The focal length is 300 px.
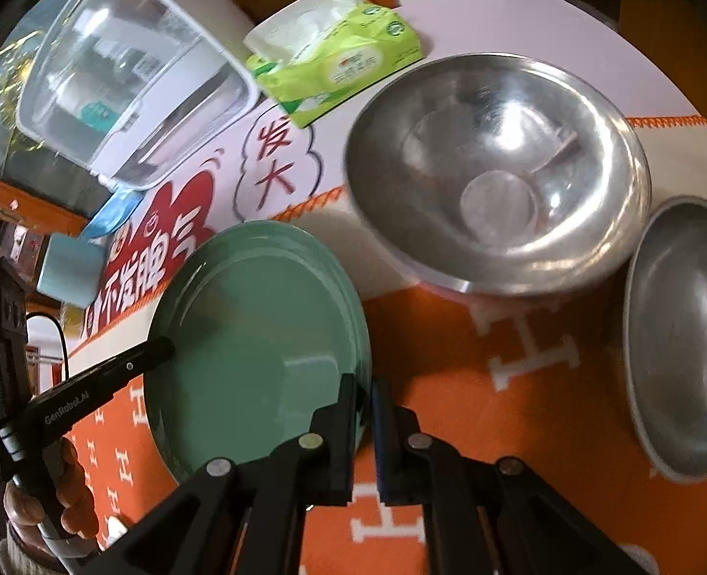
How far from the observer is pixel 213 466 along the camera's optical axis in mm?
61

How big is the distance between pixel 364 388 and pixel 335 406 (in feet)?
0.07

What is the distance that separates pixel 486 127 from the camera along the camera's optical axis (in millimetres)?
113

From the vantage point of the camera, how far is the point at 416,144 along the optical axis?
120 mm

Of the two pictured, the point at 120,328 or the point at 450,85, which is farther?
the point at 120,328

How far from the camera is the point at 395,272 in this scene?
6.40 inches

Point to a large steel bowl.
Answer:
[497,175]

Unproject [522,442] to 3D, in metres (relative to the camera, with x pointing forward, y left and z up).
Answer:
(0.112, -0.081, -0.074)

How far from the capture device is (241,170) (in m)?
0.25

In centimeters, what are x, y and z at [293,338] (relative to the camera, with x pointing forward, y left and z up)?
(15.4, 3.2, -2.7)

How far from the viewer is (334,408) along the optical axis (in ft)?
0.31

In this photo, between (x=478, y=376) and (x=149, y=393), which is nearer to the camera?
(x=478, y=376)

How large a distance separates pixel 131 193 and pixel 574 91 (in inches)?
19.56

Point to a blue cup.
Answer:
(70, 271)

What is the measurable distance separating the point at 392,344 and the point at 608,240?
0.11 m

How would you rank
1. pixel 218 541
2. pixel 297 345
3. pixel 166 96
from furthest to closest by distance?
pixel 166 96
pixel 297 345
pixel 218 541

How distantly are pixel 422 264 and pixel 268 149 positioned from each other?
8.64 inches

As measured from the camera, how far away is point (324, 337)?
0.478ft

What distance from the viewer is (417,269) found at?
8.9cm

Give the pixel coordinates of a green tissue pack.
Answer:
[336, 63]
